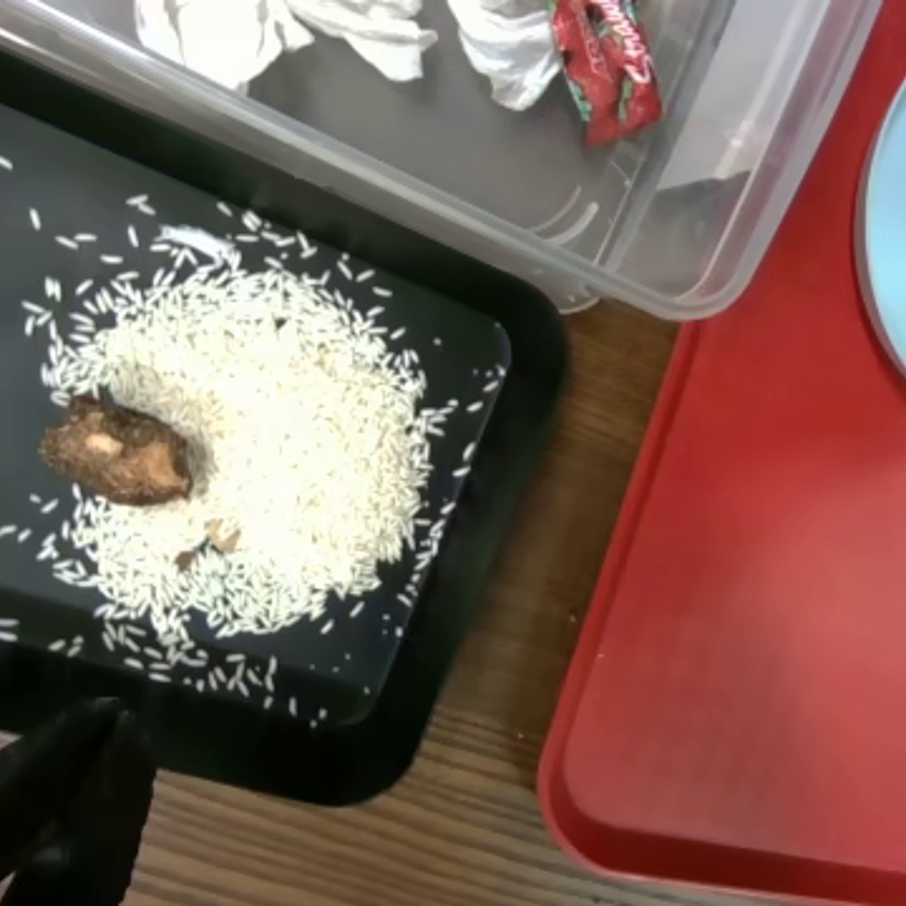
- if the hand moves 110mm straight ahead, does it still fall short of the red snack wrapper
Write 1 for yes and 0 for no.
- 1
- The red snack wrapper: how far above or below the gripper axis, as the wrist camera sees it in millimeters? Tell me briefly.
- Looks like 55mm up.
- How far laterally do the gripper fingers have to travel to be aligned with the red snack wrapper in millimeters? Tell me briefly.
- Best guess: 31mm right.
